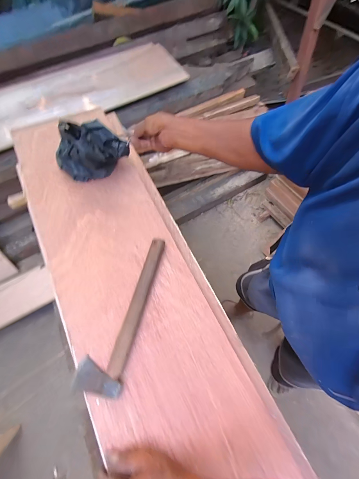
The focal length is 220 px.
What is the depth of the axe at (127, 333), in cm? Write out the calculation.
Endpoints: (155, 238), (107, 398)
Actual size ≈ 36.8 cm
Size in pixels = √((155 - 107)² + (398 - 238)²) = 167 px
Distance from the camera = focal length · actual size / size in pixels = 220 · 36.8 / 167 = 48.5 cm
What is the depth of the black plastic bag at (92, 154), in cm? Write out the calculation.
Endpoints: (56, 151), (130, 151)
Actual size ≈ 20.3 cm
Size in pixels = 130 - 56 = 74 px
Distance from the camera = focal length · actual size / size in pixels = 220 · 20.3 / 74 = 60.4 cm
